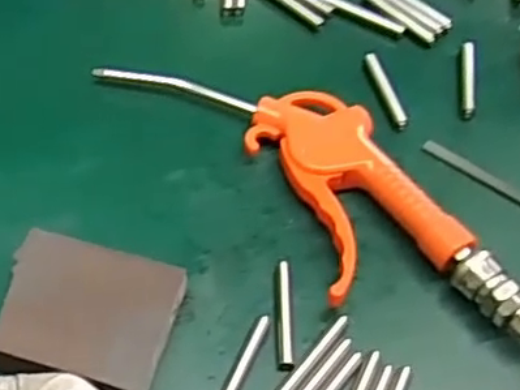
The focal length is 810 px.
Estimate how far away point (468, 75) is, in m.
0.481
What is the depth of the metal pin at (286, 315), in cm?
39.6
